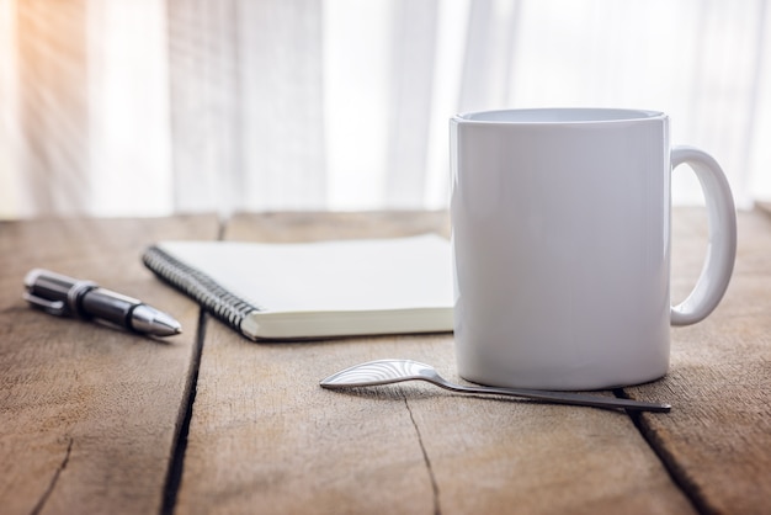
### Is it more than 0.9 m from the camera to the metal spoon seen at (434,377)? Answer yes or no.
No.

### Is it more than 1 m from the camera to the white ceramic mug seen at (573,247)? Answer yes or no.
No.

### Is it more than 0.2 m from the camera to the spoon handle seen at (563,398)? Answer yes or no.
Yes.

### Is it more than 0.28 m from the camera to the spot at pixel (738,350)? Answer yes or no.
Yes.

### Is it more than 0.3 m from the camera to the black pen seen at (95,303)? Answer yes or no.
Yes.

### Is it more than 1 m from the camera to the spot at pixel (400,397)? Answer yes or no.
No.

